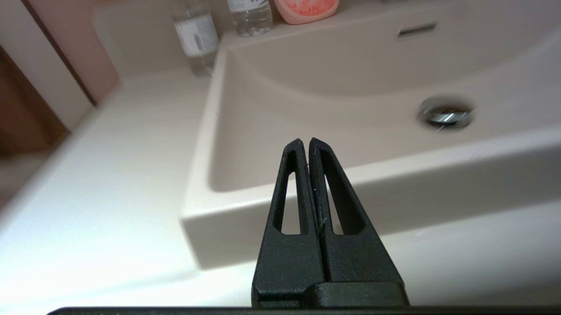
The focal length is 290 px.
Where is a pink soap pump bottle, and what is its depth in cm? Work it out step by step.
Pixel: (304, 14)
Endpoints: (279, 12), (335, 12)
Size in pixels = 335 - 279 = 56 px
True size ≈ 8.7 cm
Depth = focal length × true size / size in pixels = 290 × 8.7 / 56 = 45.1 cm
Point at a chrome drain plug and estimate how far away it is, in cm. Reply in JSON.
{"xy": [447, 113], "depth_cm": 38.5}
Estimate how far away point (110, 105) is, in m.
0.466
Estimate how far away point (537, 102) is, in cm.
36.2
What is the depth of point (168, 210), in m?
0.259
